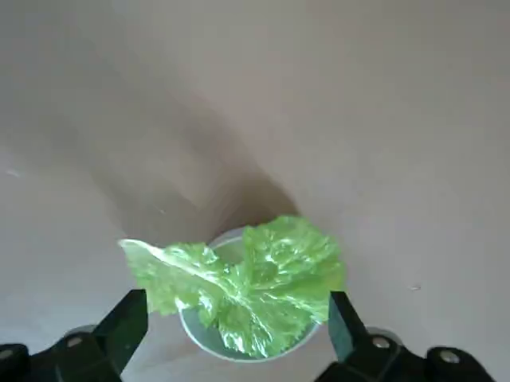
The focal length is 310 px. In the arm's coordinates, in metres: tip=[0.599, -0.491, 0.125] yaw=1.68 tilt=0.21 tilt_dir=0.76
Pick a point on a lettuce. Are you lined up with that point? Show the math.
Lettuce: at (247, 278)
Going straight down, the gripper lands at: (231, 211)
Error right in the picture ≈ 0.007 m
Error up in the picture ≈ -0.024 m
Picture right, in the arm's axes = (cos(yaw), sin(yaw)) = (cos(1.68), sin(1.68)) = (-0.109, 0.994)
Picture up, in the arm's axes = (-sin(yaw), cos(yaw)) = (-0.994, -0.109)
Move = error right * picture right + error up * picture up = 0.007 * (-0.109, 0.994) + (-0.024) * (-0.994, -0.109) = (0.023, 0.010) m
Target = tip + move = (0.599, -0.491) + (0.023, 0.010) = (0.622, -0.481) m
Length of the move = sqrt(0.023^2 + 0.010^2) = 0.025 m
Lined up (within 0.02 m)? 0.025 >= 0.02, so no
